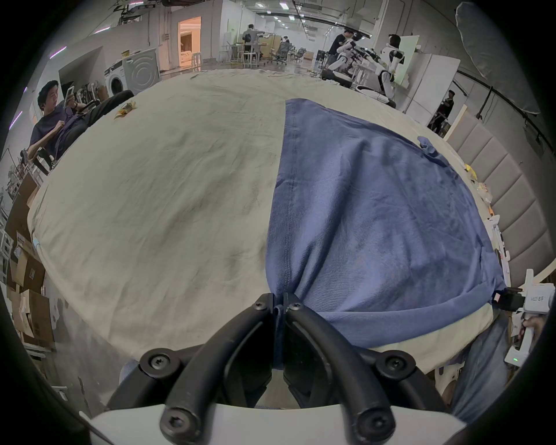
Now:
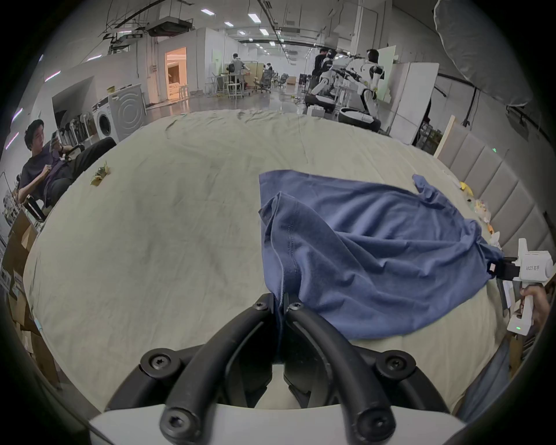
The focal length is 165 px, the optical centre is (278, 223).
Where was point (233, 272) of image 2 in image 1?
[263, 150]
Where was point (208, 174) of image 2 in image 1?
[238, 102]
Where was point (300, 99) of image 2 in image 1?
[316, 73]
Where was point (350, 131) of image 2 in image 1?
[364, 98]
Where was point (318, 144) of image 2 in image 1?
[334, 98]
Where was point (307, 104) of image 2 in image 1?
[323, 78]
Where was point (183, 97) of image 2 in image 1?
[195, 64]
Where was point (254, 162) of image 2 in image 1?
[278, 99]
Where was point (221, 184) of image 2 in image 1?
[251, 106]
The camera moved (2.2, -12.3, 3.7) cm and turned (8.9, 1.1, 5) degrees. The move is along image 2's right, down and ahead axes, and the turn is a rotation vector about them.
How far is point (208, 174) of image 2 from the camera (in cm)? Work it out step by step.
Match in image 1: (238, 102)
Lens distortion: too large to triangulate
Depth by eye ~ 31.4 cm
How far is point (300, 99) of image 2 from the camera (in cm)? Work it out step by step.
Match in image 1: (316, 73)
Lens distortion: too large to triangulate
Depth by eye ~ 382.4 cm
